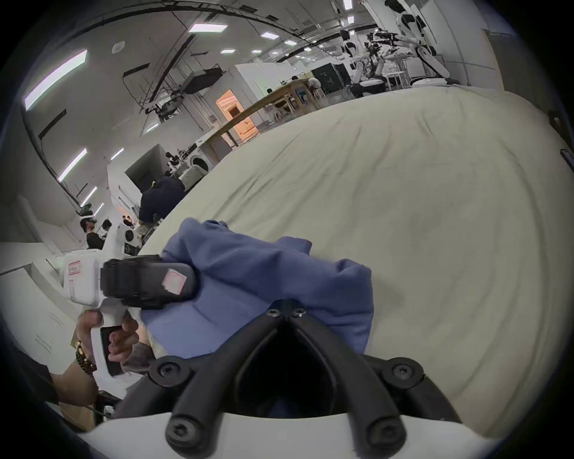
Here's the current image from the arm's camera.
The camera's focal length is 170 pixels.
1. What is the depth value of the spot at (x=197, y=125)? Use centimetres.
The spot at (x=197, y=125) lies at roughly 617.9 centimetres from the camera.
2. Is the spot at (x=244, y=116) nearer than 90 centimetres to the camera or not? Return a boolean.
False
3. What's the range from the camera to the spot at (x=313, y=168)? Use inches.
The spot at (x=313, y=168) lies at roughly 11.0 inches from the camera.
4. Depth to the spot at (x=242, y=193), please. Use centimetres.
From where the picture was taken, the spot at (x=242, y=193) is about 35.9 centimetres away.
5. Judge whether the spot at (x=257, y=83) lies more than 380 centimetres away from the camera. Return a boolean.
True
